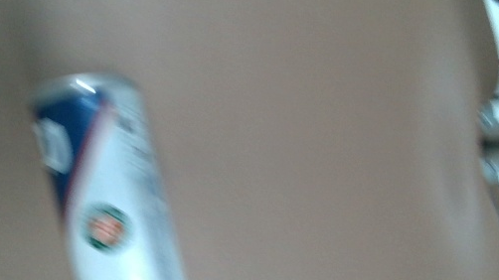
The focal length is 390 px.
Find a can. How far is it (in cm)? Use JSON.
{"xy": [90, 126], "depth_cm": 25.8}
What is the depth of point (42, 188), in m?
0.302
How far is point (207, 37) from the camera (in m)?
0.345
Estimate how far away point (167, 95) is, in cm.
33.3
